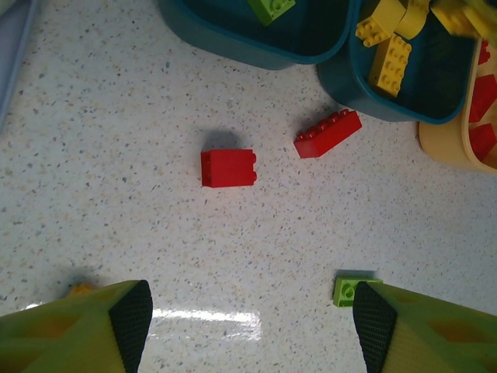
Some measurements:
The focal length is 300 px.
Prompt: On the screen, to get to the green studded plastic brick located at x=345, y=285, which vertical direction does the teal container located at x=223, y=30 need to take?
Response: Down.

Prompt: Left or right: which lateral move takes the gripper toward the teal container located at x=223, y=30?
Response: Left.

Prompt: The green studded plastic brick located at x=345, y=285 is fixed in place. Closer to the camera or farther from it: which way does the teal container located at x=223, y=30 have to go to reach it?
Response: Farther.

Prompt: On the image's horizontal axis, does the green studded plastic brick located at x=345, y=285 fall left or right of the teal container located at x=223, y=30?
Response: Right.

